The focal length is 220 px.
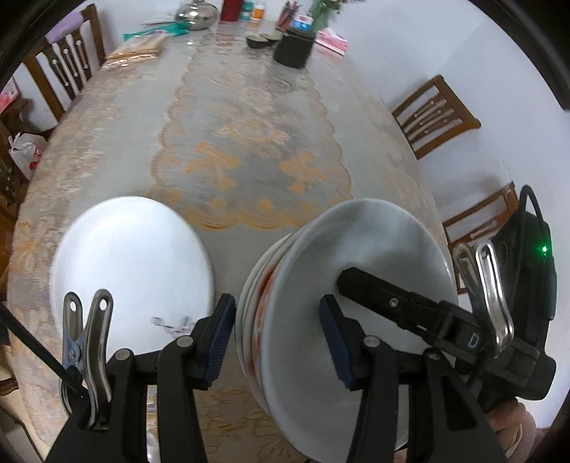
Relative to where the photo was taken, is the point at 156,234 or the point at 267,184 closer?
the point at 156,234

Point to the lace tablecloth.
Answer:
(249, 135)

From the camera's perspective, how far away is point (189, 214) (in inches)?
9.43

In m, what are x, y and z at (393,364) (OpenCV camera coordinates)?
(0.041, 0.042, 0.060)

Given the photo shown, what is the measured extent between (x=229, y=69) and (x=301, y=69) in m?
0.20

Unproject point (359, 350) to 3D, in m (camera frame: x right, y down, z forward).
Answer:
(0.031, 0.041, 0.071)

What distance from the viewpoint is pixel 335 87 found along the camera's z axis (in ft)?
1.47

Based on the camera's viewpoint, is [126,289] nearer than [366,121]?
Yes

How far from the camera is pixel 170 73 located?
0.31 meters

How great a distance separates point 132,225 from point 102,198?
0.279 feet

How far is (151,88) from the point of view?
0.934 ft

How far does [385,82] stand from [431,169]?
602 mm

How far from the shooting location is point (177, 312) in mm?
192

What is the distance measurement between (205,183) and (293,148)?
0.498 feet

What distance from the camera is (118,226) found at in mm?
184

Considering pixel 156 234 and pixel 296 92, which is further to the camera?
pixel 296 92

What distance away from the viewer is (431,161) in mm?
877

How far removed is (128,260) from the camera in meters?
0.19
